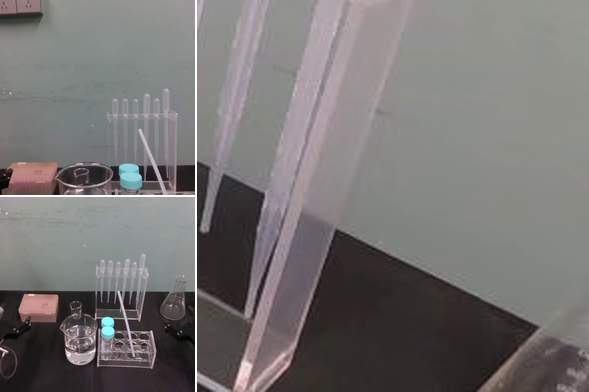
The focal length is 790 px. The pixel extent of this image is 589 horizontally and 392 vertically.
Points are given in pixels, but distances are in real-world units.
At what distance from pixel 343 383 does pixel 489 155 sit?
0.37 m

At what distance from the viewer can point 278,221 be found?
0.967 feet

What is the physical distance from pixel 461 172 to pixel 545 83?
0.367ft

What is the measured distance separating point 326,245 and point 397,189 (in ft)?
1.37

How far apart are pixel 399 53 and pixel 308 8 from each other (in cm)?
9.6

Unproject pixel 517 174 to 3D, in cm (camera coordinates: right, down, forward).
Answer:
(10.9, -1.8, 68.2)

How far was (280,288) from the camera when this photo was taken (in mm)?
286

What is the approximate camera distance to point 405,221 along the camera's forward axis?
73.8cm

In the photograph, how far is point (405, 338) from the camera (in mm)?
387

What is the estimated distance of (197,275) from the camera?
38.2cm

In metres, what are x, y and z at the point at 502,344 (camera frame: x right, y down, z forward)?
(0.056, 0.076, 0.406)

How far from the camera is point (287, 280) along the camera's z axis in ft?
0.96

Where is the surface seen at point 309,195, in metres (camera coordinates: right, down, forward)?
(-0.028, 0.000, 0.271)

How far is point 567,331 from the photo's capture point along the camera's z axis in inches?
10.82

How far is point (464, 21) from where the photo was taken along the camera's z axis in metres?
0.66

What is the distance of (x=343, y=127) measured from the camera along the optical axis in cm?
27.1

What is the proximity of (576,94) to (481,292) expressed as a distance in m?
0.20
